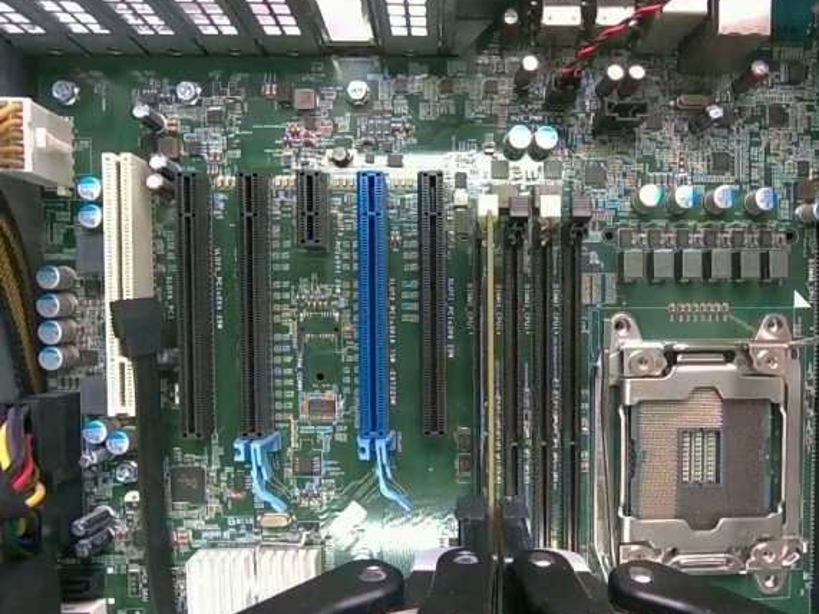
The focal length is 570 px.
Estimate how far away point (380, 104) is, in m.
0.199
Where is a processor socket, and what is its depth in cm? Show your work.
Position in the image: (699, 416)
Edges: (594, 454), (801, 454)
Span in pixels = 801 - 594 = 207 px
Actual span: about 7.7 cm
Distance from the camera = focal length * actual span / span in pixels = 570 * 7.7 / 207 = 21.2 cm
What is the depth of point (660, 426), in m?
0.202
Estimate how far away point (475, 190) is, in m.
0.201
